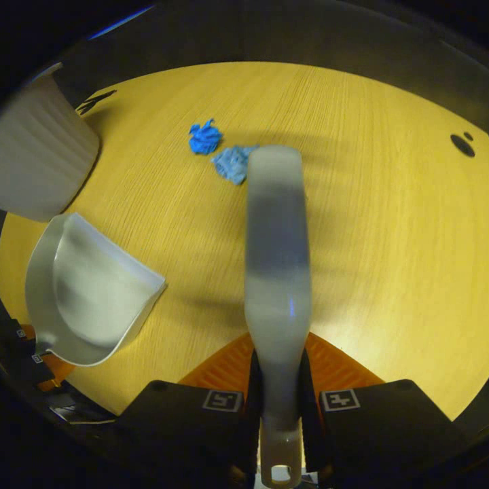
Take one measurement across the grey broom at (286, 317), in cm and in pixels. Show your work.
Physical size ≈ 3.1 cm
Endpoints: (246, 317), (310, 317)
Apparent size = 310 - 246 = 64 px
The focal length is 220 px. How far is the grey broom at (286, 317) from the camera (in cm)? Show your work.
Distance from the camera = focal length × physical size / apparent size = 220 × 3.1 / 64 = 10.7 cm
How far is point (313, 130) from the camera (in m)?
0.205
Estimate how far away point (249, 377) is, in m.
0.084
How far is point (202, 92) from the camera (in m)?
0.227
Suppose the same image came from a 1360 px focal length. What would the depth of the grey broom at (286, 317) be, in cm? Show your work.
Distance from the camera = focal length × physical size / apparent size = 1360 × 3.1 / 64 = 65.9 cm
